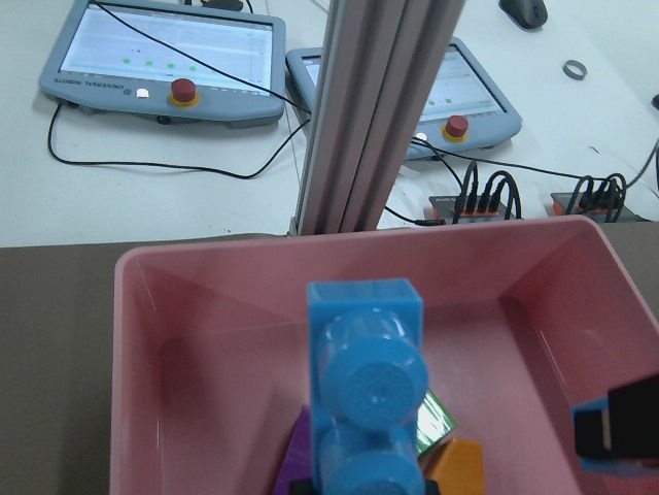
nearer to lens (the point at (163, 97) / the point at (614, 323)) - the point at (614, 323)
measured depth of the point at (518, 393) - 0.37 m
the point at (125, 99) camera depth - 0.59 m
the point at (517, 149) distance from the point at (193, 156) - 0.47 m
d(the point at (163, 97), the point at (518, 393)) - 0.52 m
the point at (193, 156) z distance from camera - 0.60 m
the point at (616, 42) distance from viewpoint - 0.96 m
